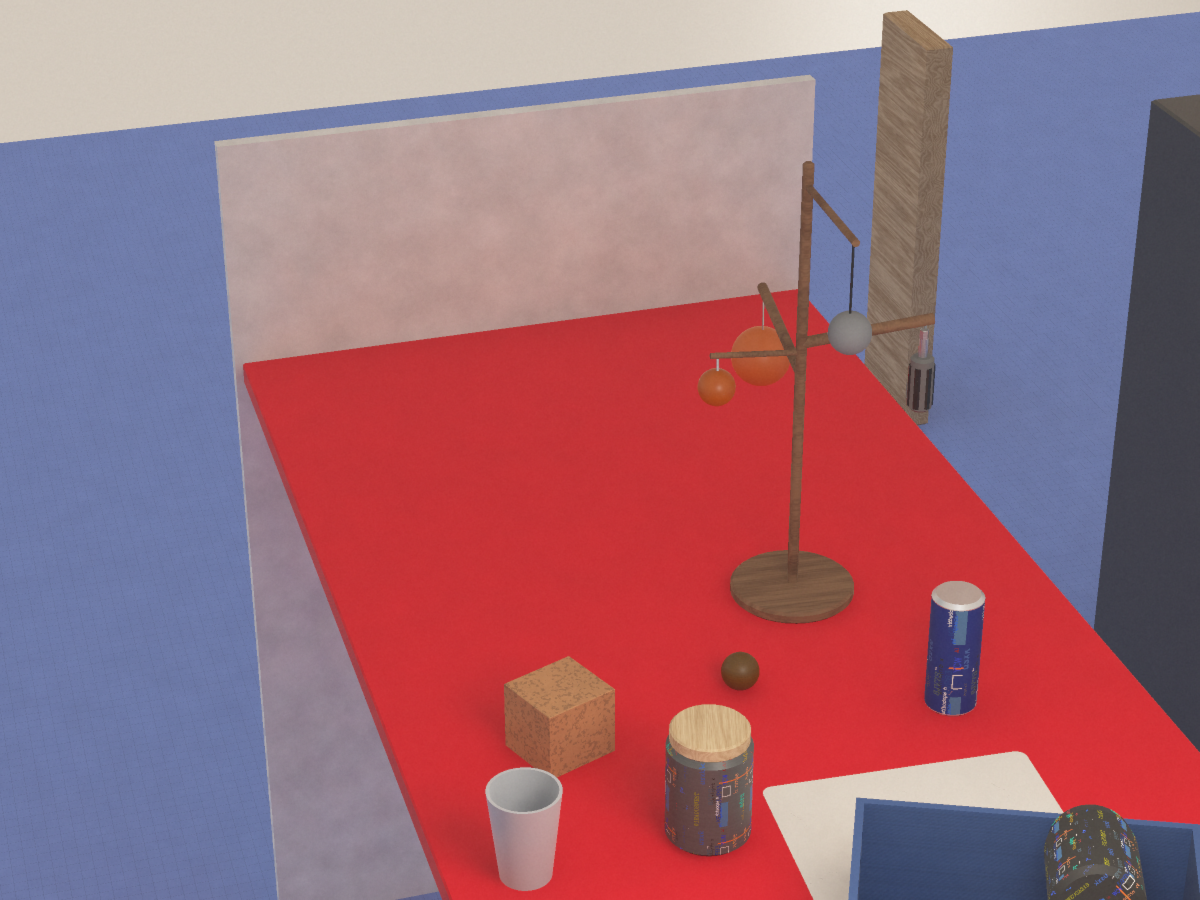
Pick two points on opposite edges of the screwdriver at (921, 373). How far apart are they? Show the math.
Real span: about 9.2 cm
Edge pixels: (919, 412), (924, 328)
Span in the image = sqrt((924 - 919)^2 + (412 - 328)^2) = 84 px
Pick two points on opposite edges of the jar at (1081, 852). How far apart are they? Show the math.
Real span: about 7.8 cm
Edge pixels: (1044, 852), (1138, 852)
Span in the image = 1138 - 1044 = 94 px
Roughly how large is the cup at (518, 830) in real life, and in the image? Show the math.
Real span: about 11.0 cm
Edge pixels: (512, 888), (526, 768)
Span in the image = sqrt((526 - 512)^2 + (888 - 768)^2) = 121 px
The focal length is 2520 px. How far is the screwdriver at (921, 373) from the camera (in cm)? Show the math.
Depth = focal length * real span / span in the image = 2520 * 9.2 / 84 = 276.0 cm
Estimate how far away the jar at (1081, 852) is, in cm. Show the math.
Depth = focal length * real span / span in the image = 2520 * 7.8 / 94 = 209.1 cm
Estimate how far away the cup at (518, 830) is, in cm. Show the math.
Depth = focal length * real span / span in the image = 2520 * 11.0 / 121 = 229.1 cm
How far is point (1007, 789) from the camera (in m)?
2.441
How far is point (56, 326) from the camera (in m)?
5.420
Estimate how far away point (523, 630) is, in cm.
269.1
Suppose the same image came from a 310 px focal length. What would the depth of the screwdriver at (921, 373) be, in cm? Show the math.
Depth = focal length * real span / span in the image = 310 * 9.2 / 84 = 34.0 cm
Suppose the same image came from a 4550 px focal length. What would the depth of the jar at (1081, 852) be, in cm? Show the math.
Depth = focal length * real span / span in the image = 4550 * 7.8 / 94 = 377.6 cm
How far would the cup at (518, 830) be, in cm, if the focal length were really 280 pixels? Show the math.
Depth = focal length * real span / span in the image = 280 * 11.0 / 121 = 25.5 cm
